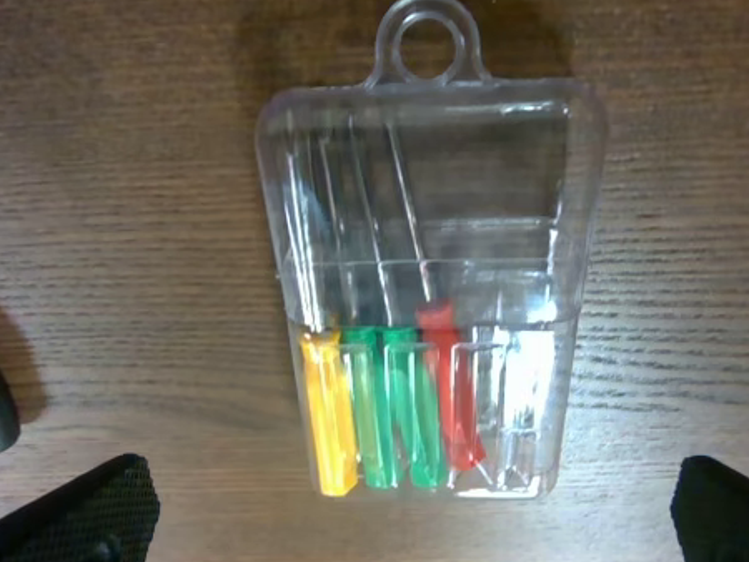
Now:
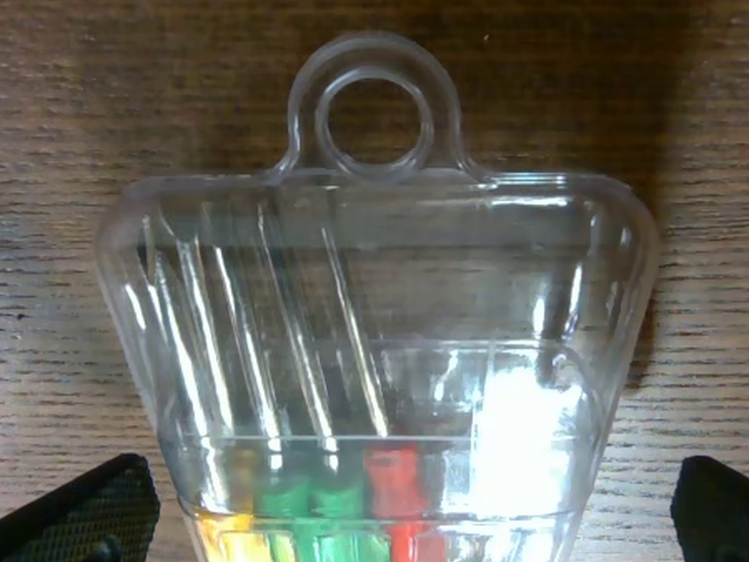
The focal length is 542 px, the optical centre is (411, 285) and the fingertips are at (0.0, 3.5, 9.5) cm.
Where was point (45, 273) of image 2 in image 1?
[199, 178]
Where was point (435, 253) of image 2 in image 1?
[465, 153]
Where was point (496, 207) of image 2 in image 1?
[506, 111]
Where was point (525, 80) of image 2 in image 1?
[519, 29]
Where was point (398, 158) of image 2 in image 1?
[441, 73]
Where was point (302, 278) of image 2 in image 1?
[375, 173]
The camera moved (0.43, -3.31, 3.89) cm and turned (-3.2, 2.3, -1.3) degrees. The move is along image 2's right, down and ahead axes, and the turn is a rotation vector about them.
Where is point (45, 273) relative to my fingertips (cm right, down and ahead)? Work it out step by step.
In image 1: (199, 178)
Lens distortion: small
Corrected for the turn = (199, 178) rotated by (3.2, -2.3, 1.3) degrees = (173, 139)
Shift in y = 139 - 273 = -134 px
Pixels from centre = 139 - 285 = -146 px
Depth = (focal length * move down - pixels from centre * move ahead) / shift = (542 * (-3.31) - (-146) * 3.89) / (-134) = (-1794.02 - (-567.94)) / (-134) = -1226.08 / (-134) = 9.1 cm
Right of the camera = (x - centre x) * depth / focal length = (45 - 411) * 9.1 / 542 = -6.1 cm
Down from the camera = (y - centre y) * depth / focal length = (273 - 285) * 9.1 / 542 = -0.2 cm
From the fingertips = (right, down, depth) - fingertips = (-6.1, -0.2, 9.1) - (0.0, 3.5, 9.5) = (-6.1, -3.7, -0.4) cm
Between the fingers? no
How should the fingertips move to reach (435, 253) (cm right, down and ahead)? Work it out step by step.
In image 1: (465, 153)
Lens distortion: small
Corrected for the turn = (465, 153) rotated by (3.2, -2.3, 1.3) degrees = (447, 122)
Shift in y = 122 - 253 = -131 px
Pixels from centre = 122 - 285 = -163 px
Depth = (focal length * move down - pixels from centre * move ahead) / shift = (542 * (-3.31) - (-163) * 3.89) / (-131) = (-1794.02 - (-634.07)) / (-131) = -1159.95 / (-131) = 8.9 cm
Right of the camera = (x - centre x) * depth / focal length = (435 - 411) * 8.9 / 542 = 0.4 cm
Down from the camera = (y - centre y) * depth / focal length = (253 - 285) * 8.9 / 542 = -0.5 cm
From the fingertips = (right, down, depth) - fingertips = (0.4, -0.5, 8.9) - (0.0, 3.5, 9.5) = (0.4, -4.0, -0.6) cm
Between the fingers? no
